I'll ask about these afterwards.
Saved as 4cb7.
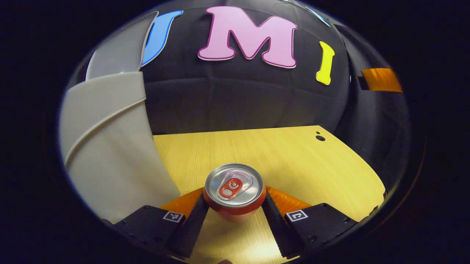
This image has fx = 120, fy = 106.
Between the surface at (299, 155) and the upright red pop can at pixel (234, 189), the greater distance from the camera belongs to the surface at (299, 155).
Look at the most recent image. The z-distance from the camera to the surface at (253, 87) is 0.386 m.
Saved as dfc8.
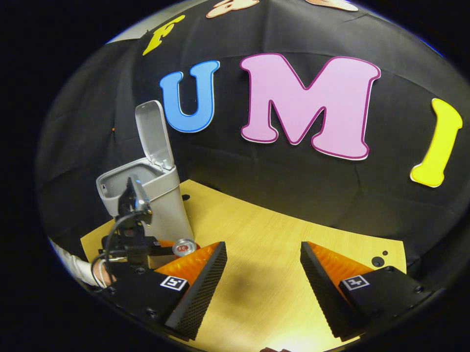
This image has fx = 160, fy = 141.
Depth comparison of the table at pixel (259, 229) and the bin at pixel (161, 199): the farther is the table.
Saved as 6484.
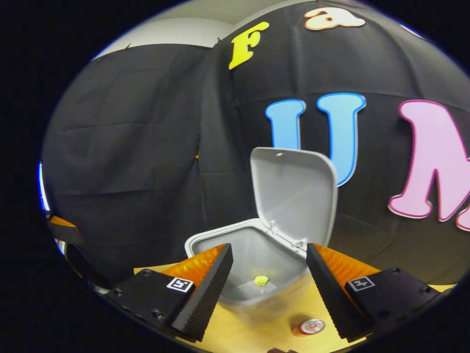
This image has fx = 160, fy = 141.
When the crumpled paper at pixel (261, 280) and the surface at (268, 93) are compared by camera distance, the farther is the surface at (268, 93).
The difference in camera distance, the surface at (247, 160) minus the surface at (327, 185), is 0.560 m.
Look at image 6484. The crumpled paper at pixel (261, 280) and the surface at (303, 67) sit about 0.837 m from each other.
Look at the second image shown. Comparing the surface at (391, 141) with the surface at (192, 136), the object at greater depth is the surface at (192, 136).
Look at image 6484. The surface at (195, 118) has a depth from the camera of 0.787 m.
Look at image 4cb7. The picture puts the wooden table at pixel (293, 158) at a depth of 0.375 m.
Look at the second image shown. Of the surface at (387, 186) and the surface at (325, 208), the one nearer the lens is the surface at (387, 186).
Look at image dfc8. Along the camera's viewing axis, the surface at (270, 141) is 0.453 m out.
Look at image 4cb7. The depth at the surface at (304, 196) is 0.236 m.
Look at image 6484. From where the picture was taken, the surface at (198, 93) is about 0.729 m away.
